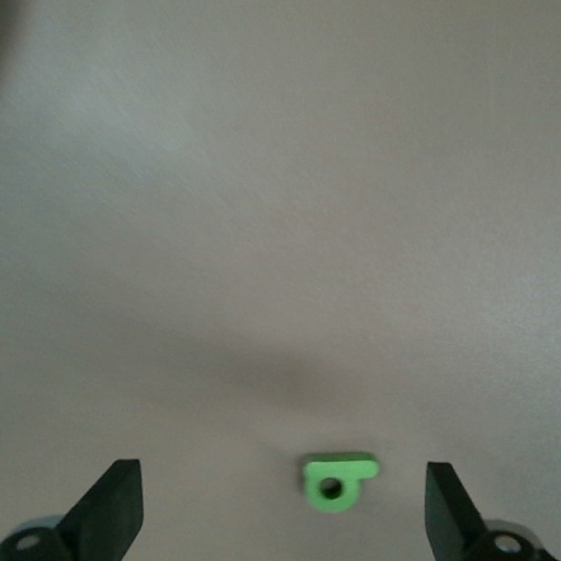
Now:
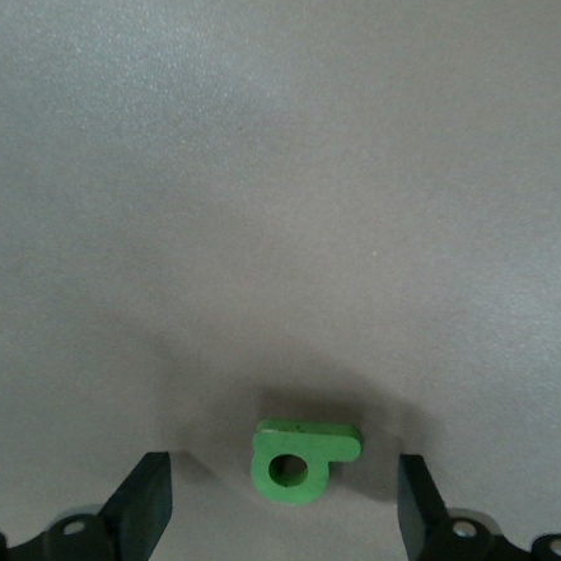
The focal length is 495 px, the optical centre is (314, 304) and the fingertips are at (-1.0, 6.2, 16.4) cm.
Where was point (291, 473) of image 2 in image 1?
[332, 489]
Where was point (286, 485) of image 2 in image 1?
[331, 498]
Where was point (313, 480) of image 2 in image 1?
[349, 492]
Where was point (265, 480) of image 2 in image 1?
[316, 496]
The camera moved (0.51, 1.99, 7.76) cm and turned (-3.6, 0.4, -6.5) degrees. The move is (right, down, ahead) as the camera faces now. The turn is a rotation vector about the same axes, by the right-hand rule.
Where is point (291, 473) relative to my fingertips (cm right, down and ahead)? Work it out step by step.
In image 1: (332, 489)
Lens distortion: small
Without the rotation = (332, 489) rotated by (3.6, -0.4, 6.5) degrees = (309, 455)
Disparity in x = 309 - 291 = 18 px
Pixels from centre = 309 - 314 = -5 px
Depth = (focal length * move right - pixels from centre * move ahead) / disparity = (495 * 0.51 - (-5) * 7.76) / 18 = (252.45 - (-38.8)) / 18 = 291.25 / 18 = 16.2 cm
Right of the camera = (x - centre x) * depth / focal length = (291 - 314) * 16.2 / 495 = -0.8 cm
Down from the camera = (y - centre y) * depth / focal length = (473 - 304) * 16.2 / 495 = 5.5 cm
From the fingertips = (right, down, depth) - fingertips = (-0.8, 5.5, 16.2) - (-1.0, 6.2, 16.4) = (0.2, -0.7, -0.2) cm
Between the fingers? yes
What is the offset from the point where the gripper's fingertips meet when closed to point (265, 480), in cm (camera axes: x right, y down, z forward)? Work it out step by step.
In image 1: (316, 496)
Lens distortion: small
Without the rotation = (316, 496) rotated by (3.6, -0.4, 6.5) degrees = (293, 460)
Disparity in x = 293 - 265 = 28 px
Pixels from centre = 293 - 314 = -21 px
Depth = (focal length * move right - pixels from centre * move ahead) / disparity = (495 * 0.51 - (-21) * 7.76) / 28 = (252.45 - (-162.96)) / 28 = 415.41 / 28 = 14.8 cm
Right of the camera = (x - centre x) * depth / focal length = (265 - 314) * 14.8 / 495 = -1.5 cm
Down from the camera = (y - centre y) * depth / focal length = (480 - 304) * 14.8 / 495 = 5.3 cm
From the fingertips = (right, down, depth) - fingertips = (-1.5, 5.3, 14.8) - (-1.0, 6.2, 16.4) = (-0.5, -0.9, -1.6) cm
Between the fingers? maybe
